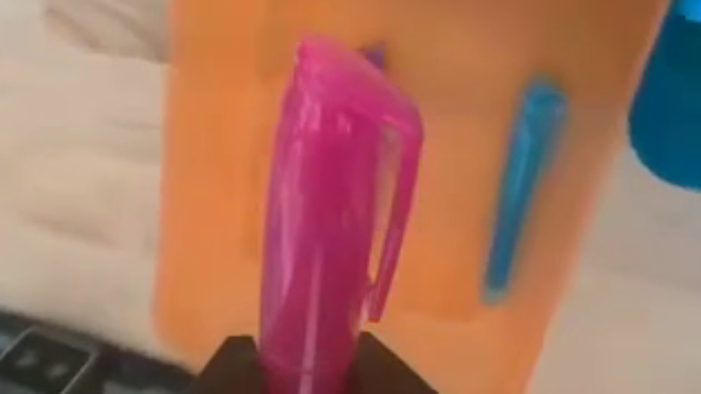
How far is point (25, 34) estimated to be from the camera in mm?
297

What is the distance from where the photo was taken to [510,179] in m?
0.271

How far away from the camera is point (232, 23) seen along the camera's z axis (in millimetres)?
277

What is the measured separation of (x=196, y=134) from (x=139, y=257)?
0.237 feet

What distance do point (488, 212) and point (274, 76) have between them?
0.312 feet

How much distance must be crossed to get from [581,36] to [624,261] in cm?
8.3

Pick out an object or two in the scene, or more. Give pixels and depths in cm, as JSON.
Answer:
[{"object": "pink marker", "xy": [323, 261], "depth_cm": 8.1}]

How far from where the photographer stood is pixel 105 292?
0.342 meters

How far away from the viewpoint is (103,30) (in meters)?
0.289

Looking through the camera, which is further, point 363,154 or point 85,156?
point 85,156

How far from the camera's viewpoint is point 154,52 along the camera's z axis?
11.36 inches

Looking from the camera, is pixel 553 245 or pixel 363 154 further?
pixel 553 245

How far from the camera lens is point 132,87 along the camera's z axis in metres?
0.296

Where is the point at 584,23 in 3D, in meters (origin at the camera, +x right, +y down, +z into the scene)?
(0.073, -0.055, 0.252)

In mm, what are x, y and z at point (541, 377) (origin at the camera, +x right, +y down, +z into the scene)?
(75, 74, 306)

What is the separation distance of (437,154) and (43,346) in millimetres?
210

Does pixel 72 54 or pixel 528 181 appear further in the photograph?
pixel 72 54

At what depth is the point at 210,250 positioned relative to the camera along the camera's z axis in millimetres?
306
